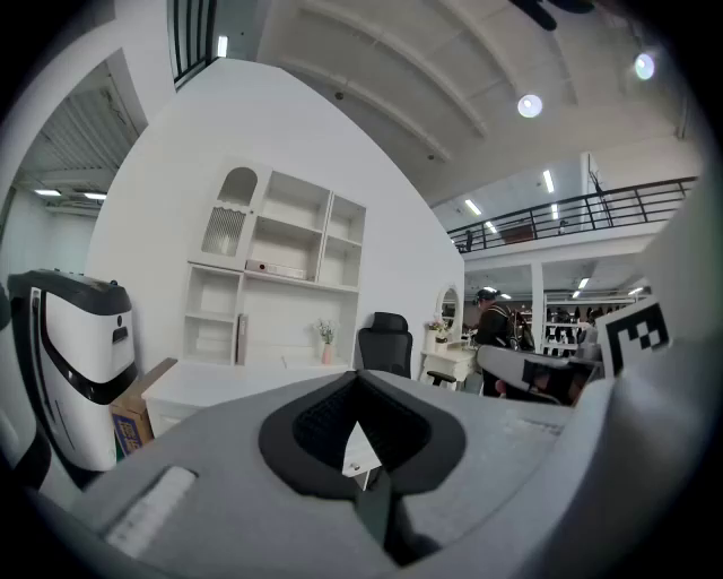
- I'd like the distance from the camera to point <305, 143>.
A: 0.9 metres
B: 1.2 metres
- B
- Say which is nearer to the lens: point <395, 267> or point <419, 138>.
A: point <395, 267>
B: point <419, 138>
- A
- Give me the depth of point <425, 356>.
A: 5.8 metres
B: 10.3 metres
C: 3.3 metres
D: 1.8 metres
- D
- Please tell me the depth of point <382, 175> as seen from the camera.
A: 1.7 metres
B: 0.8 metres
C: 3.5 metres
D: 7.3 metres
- A
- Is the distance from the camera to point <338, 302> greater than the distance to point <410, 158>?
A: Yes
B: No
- B
